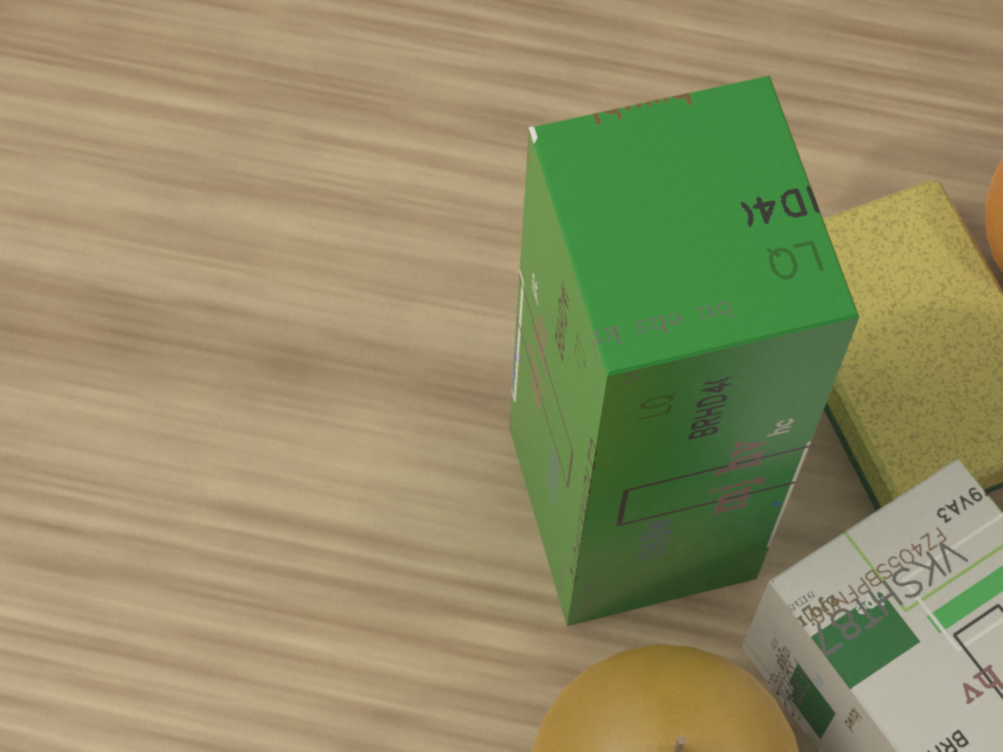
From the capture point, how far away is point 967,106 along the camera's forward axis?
2.663 feet

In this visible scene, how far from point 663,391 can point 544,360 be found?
3.26 inches

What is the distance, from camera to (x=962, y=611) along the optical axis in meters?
0.66

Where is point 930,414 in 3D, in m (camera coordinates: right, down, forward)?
(0.145, 0.013, 0.731)

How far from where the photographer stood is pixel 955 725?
64.2 cm

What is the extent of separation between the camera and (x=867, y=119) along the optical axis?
2.652 ft

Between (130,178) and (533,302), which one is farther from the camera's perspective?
(130,178)

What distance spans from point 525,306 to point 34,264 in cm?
21.6

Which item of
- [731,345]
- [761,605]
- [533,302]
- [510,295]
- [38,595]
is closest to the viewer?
[731,345]

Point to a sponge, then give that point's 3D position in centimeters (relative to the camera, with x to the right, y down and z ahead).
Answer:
[918,345], at (14.3, -1.0, 74.2)

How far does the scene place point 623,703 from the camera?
0.64 m

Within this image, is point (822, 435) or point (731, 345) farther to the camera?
point (822, 435)

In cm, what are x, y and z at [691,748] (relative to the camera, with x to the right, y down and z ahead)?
(5.5, 10.8, 62.7)

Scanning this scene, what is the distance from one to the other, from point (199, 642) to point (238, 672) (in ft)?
0.06

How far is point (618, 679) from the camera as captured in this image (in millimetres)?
644

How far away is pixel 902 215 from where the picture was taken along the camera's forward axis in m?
0.76

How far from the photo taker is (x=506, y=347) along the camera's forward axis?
0.77 metres

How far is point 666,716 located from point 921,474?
0.476ft
